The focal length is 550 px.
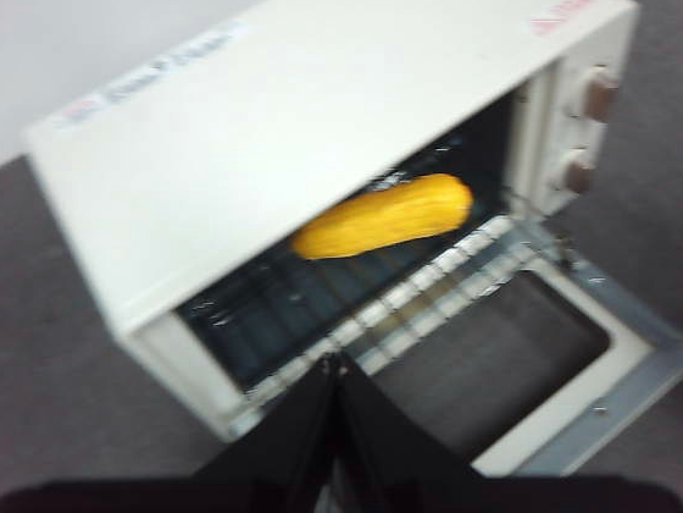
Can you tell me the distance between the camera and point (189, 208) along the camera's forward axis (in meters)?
0.32

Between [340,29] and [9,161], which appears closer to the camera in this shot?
[340,29]

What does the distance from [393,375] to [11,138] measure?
57.2cm

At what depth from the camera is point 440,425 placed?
423 mm

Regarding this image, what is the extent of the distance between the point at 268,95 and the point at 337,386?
290 mm

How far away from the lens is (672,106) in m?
0.57

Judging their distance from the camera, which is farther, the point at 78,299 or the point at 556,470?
the point at 78,299

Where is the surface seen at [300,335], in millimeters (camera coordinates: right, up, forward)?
(-32, -62, 431)

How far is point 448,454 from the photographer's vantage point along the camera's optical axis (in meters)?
0.08

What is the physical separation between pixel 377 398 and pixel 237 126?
27.9 centimetres

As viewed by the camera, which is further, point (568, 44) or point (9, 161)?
point (9, 161)

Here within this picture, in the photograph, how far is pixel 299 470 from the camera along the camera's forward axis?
0.08 m

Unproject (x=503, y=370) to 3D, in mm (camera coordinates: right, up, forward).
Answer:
(127, -90, 439)

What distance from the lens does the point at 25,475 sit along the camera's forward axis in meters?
0.46

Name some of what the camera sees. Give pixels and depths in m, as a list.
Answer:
- corn (383, 214): 0.383 m

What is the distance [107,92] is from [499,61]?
273mm

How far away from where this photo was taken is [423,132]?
1.029 ft

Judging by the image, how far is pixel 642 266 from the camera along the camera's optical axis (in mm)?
471
